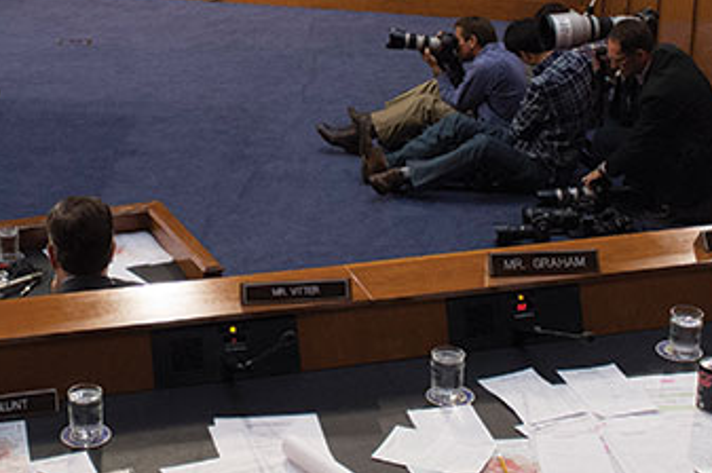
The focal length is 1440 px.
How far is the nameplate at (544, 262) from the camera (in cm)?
325.0
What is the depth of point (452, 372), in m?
2.988
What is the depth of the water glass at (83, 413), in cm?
283.8
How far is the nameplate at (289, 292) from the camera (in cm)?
310.5
